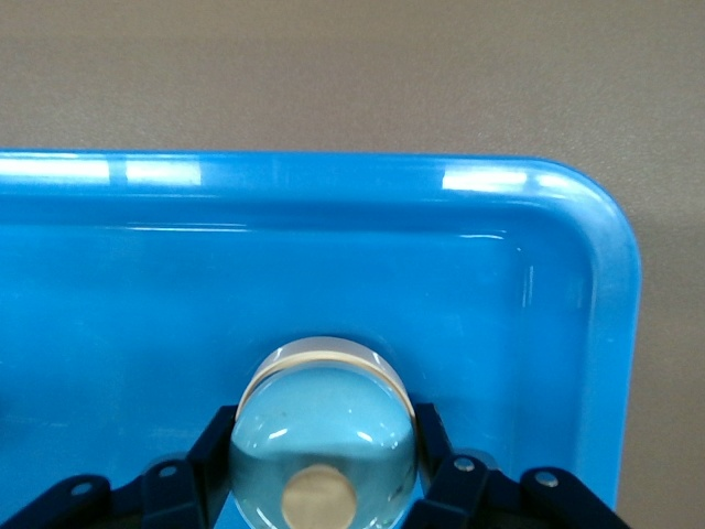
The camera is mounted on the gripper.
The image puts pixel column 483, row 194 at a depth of 12 cm.
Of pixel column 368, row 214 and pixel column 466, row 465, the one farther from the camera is pixel column 368, row 214.
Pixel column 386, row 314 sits 16 cm from the camera.
